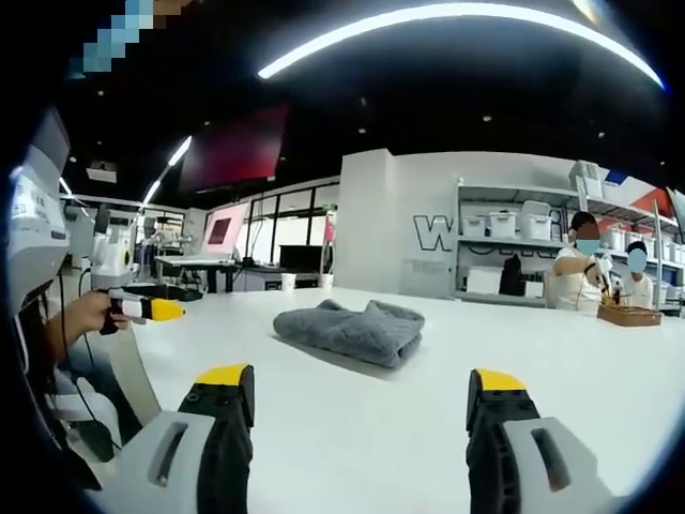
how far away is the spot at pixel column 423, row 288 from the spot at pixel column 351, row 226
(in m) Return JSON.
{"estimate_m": 1.249}
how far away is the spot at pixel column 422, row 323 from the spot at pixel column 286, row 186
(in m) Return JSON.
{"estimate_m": 4.833}
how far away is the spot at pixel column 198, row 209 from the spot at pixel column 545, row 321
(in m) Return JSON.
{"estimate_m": 6.650}
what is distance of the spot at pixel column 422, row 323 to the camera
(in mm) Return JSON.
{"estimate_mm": 391}
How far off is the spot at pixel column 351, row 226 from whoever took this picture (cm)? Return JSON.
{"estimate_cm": 302.8}
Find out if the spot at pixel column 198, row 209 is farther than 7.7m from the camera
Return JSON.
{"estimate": false}
